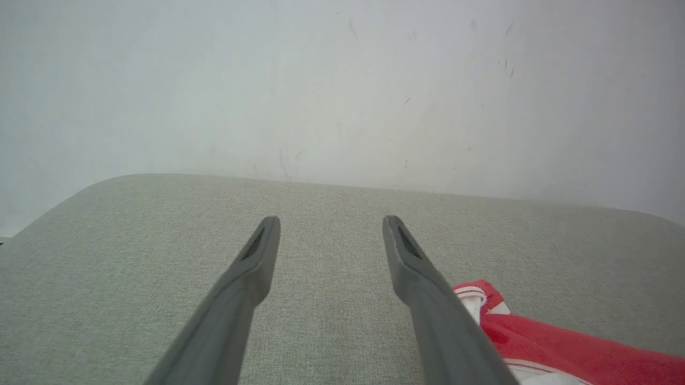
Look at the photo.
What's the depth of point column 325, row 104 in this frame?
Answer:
51.5 centimeters
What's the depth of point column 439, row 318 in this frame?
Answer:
6.3 centimeters
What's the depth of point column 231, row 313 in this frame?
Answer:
6.3 centimeters
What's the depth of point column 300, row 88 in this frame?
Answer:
49.9 centimeters
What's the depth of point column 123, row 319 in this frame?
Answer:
20.2 centimeters
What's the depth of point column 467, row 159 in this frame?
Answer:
57.1 centimeters
